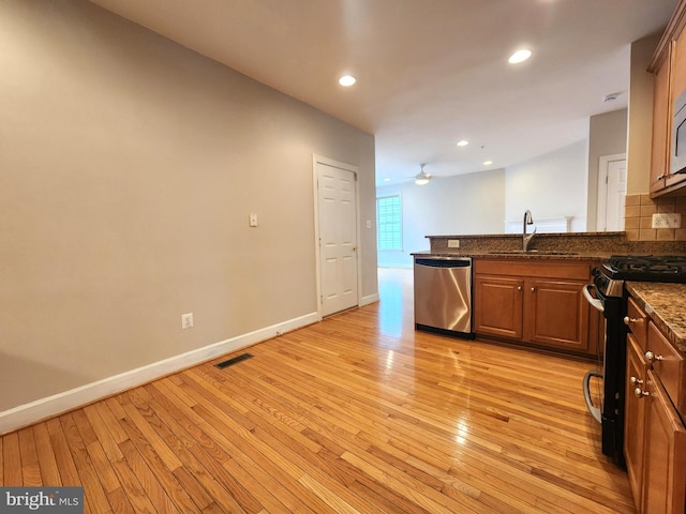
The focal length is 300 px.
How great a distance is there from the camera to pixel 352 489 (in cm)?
128

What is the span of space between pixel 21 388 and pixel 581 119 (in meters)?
6.27

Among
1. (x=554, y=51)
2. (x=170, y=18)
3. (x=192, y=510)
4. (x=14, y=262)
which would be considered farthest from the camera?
(x=554, y=51)

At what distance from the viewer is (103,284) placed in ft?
6.72

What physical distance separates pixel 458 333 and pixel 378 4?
2.84 meters

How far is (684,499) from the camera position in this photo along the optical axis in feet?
2.31

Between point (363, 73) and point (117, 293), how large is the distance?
2.78 meters

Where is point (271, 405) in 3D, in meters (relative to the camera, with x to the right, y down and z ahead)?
(-0.46, 0.97, 1.92)

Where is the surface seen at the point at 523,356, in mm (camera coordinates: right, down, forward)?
(1565, 859, 2561)

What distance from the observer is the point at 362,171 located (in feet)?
14.3

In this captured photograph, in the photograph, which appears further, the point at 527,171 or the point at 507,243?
the point at 527,171

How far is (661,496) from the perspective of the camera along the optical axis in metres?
0.82

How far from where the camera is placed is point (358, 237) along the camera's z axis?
14.1ft

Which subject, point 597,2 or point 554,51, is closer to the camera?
point 597,2

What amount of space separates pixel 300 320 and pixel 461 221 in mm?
6082

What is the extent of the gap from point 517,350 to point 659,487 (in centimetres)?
196

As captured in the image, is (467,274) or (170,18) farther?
(467,274)

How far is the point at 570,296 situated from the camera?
2.40 m

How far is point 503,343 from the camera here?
9.16ft

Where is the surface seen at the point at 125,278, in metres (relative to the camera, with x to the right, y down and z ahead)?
(-1.58, 0.16, 2.15)

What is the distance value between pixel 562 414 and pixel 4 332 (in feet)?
10.8

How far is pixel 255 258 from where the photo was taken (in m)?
2.99

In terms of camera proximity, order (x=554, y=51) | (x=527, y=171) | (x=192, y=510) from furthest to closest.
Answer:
(x=527, y=171) > (x=554, y=51) > (x=192, y=510)
